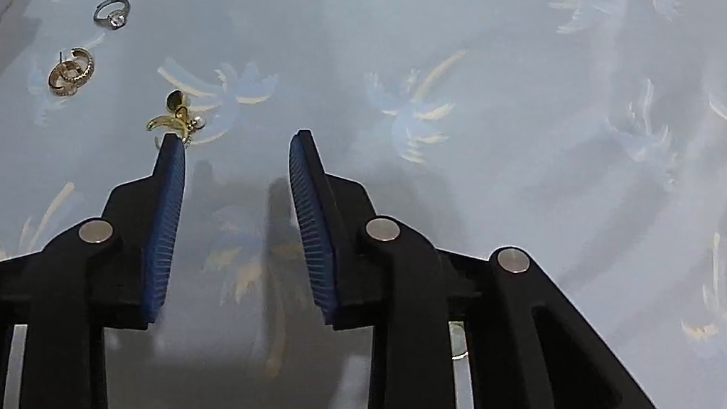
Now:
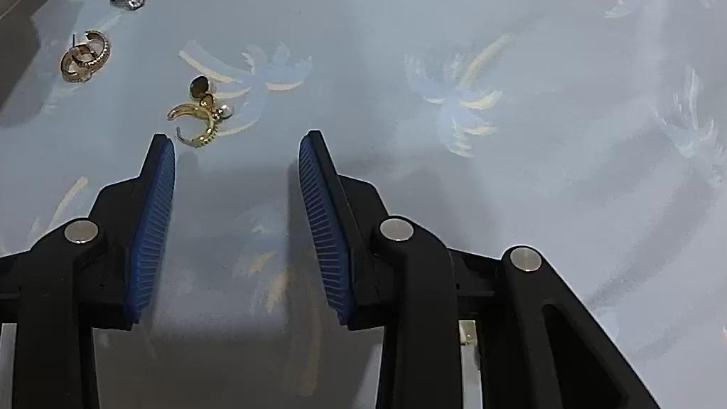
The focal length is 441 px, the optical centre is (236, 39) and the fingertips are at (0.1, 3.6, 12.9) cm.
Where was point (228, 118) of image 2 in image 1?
[200, 129]
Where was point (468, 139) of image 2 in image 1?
[420, 146]
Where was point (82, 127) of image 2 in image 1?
[70, 137]
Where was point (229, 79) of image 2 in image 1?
[203, 93]
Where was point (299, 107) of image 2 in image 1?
[265, 118]
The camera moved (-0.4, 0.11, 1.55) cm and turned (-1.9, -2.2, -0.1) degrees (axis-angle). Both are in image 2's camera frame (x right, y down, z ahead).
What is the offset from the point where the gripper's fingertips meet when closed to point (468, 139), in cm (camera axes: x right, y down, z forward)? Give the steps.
Match in image 1: (420, 146)
Lens distortion: too large to triangulate
Depth ≈ 12.5 cm
Right of the camera ≈ 7.5 cm
Down from the camera ≈ 3.2 cm
Offset = (right, down, depth) - fingertips = (7.5, 3.2, 12.5) - (0.1, 3.6, 12.9) = (7.4, -0.4, -0.4) cm
Between the fingers? no
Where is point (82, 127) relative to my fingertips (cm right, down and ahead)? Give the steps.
Match in image 1: (70, 137)
Lens distortion: small
With the camera's turn undone = (70, 137) rotated by (1.9, 2.2, 0.1) degrees = (90, 120)
Parallax in x = 90 - 82 = 8 px, too small to triangulate
Depth ≈ 16.1 cm
Right of the camera ≈ -5.9 cm
Down from the camera ≈ 3.4 cm
Offset = (right, down, depth) - fingertips = (-5.9, 3.4, 16.1) - (0.1, 3.6, 12.9) = (-6.0, -0.2, 3.2) cm
Between the fingers? no
